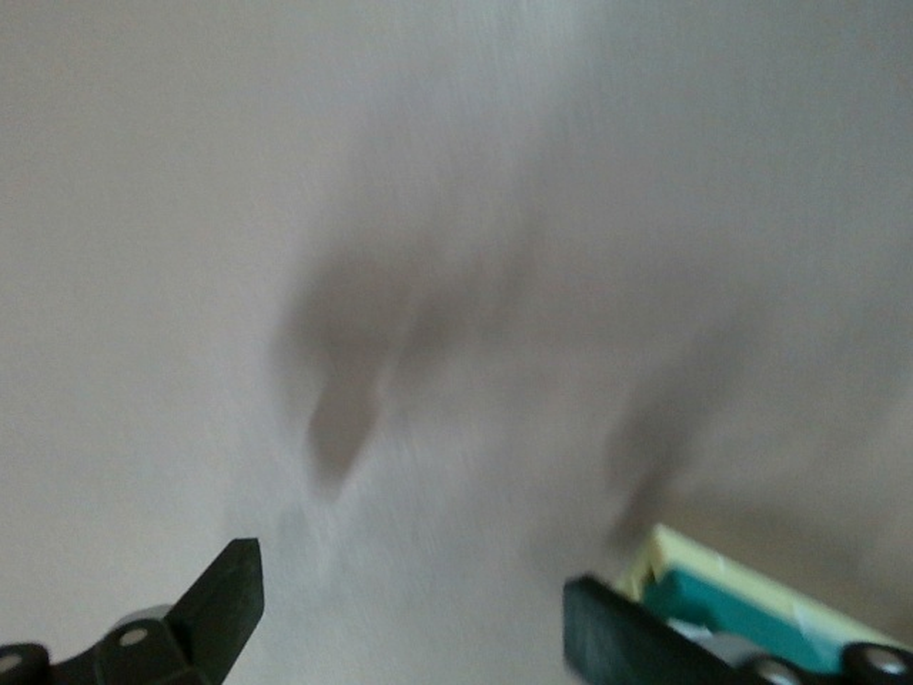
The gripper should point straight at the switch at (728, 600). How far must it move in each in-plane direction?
3 inches right and 0 inches down
